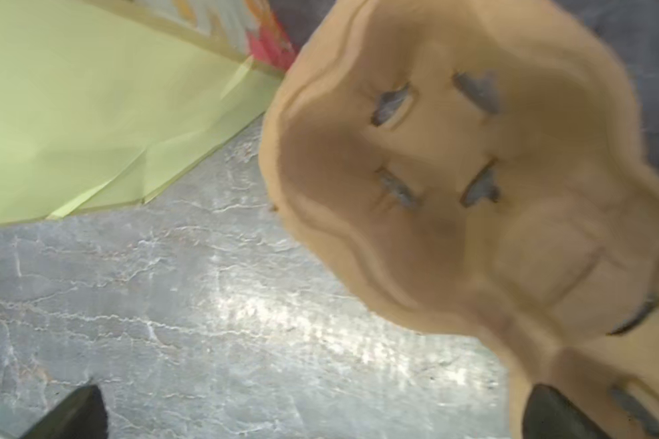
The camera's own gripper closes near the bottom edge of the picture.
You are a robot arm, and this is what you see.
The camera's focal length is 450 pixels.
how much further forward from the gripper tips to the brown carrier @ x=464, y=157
99 mm
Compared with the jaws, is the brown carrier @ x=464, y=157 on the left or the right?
right
